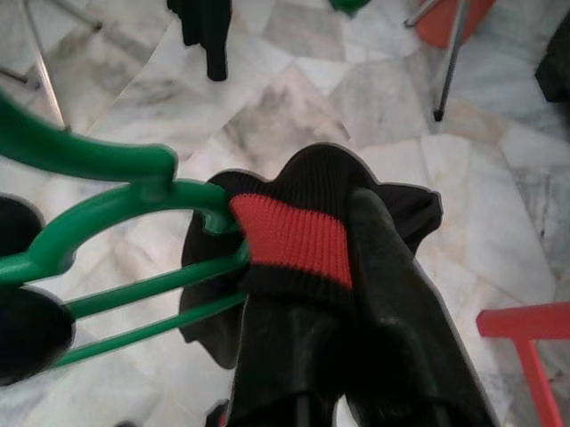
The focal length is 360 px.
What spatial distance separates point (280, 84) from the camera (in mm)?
1004

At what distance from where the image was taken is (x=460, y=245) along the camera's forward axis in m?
0.832

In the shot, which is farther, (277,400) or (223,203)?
(223,203)

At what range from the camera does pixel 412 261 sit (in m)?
0.067

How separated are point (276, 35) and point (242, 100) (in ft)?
0.884

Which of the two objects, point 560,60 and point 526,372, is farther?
point 560,60

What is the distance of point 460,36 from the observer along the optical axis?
0.847m

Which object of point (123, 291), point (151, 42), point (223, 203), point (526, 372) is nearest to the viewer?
point (223, 203)

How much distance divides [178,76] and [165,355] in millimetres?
741

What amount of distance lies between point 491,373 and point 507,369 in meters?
0.035

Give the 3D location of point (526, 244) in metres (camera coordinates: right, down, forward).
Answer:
(0.568, 0.080, 0.835)

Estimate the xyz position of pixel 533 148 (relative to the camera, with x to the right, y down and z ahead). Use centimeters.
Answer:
(64.5, -16.2, 92.4)

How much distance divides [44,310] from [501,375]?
0.876 meters

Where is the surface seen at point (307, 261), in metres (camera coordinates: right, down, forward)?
(0.004, 0.009, 0.062)

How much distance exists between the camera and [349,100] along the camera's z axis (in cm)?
98.6

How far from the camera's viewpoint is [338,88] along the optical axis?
3.283 ft

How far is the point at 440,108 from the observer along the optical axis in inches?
36.72

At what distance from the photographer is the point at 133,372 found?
0.716 m

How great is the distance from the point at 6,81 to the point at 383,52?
3.575 feet

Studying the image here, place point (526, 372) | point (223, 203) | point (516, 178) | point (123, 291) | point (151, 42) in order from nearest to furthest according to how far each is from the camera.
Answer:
point (223, 203)
point (123, 291)
point (526, 372)
point (516, 178)
point (151, 42)

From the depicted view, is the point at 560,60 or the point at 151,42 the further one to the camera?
the point at 151,42

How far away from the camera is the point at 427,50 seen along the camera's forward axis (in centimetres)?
106.3

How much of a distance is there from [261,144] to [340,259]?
88.4cm
